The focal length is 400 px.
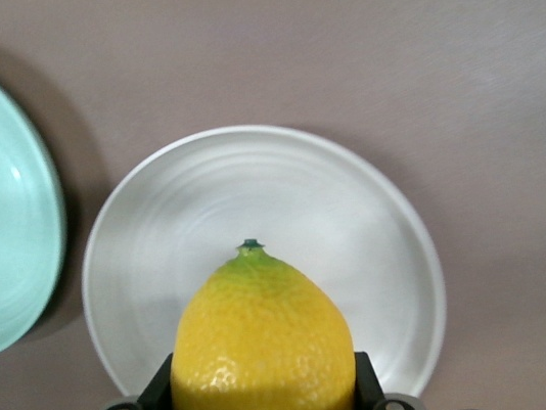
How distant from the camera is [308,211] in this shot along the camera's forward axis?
0.225 meters

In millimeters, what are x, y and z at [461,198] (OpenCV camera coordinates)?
(105, -3, 214)

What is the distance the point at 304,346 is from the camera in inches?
4.37

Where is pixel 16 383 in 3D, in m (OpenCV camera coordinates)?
(-0.185, 0.130, 0.289)

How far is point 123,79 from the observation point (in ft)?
0.773

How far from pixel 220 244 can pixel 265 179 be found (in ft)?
0.159

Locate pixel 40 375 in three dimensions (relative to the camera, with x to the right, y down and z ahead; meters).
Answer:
(-0.166, 0.122, 0.284)

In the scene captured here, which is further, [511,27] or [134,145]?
[134,145]

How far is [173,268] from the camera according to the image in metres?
0.244

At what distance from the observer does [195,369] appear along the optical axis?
112 mm

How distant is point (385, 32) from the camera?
0.676ft

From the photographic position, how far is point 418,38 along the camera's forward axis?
8.02 inches

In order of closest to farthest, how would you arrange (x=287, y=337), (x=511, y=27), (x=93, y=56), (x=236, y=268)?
(x=287, y=337) < (x=236, y=268) < (x=511, y=27) < (x=93, y=56)

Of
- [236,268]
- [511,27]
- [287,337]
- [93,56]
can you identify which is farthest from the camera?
[93,56]

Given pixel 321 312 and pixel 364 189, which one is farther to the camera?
pixel 364 189

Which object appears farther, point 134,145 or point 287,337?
point 134,145

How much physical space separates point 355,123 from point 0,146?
8.24 inches

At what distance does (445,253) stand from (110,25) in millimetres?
230

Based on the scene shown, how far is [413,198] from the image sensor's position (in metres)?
0.219

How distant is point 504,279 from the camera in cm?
21.7

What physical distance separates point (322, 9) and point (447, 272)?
0.161 meters

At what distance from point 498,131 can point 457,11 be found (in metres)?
0.065

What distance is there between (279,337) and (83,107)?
199 millimetres
